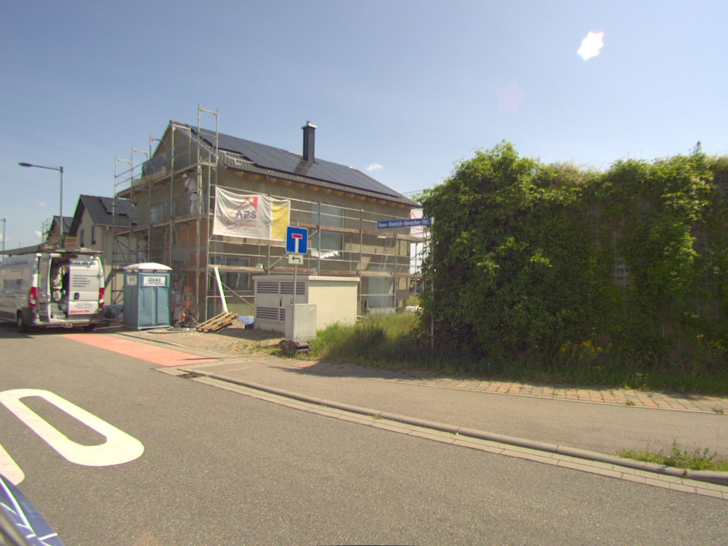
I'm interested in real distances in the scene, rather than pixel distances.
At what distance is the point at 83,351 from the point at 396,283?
15203mm

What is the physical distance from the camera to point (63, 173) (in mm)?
20647

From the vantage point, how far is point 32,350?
1102 cm

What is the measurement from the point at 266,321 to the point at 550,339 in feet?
29.5

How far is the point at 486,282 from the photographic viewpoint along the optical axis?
8.49 meters

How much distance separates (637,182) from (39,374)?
1136 centimetres

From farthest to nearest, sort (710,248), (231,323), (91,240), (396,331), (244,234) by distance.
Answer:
(91,240) > (244,234) > (231,323) > (396,331) > (710,248)

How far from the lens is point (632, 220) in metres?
8.52

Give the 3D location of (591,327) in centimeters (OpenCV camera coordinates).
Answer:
(430, 100, 851)

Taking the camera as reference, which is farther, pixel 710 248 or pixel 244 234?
pixel 244 234

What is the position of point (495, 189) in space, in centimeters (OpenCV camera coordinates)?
(270, -165, 928)

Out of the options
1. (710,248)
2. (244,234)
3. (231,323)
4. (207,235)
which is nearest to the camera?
(710,248)

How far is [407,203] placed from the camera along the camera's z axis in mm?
25797

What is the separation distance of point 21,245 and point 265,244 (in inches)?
332

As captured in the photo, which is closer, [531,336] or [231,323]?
[531,336]

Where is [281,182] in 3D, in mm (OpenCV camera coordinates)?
(-3459, -3702, 19119)

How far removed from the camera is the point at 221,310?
59.3 ft

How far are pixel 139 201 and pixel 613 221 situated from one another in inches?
938

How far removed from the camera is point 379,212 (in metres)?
24.4

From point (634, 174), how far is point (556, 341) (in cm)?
348

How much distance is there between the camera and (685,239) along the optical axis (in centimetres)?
772

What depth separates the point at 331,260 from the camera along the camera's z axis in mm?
22084

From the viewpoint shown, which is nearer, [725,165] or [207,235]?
[725,165]
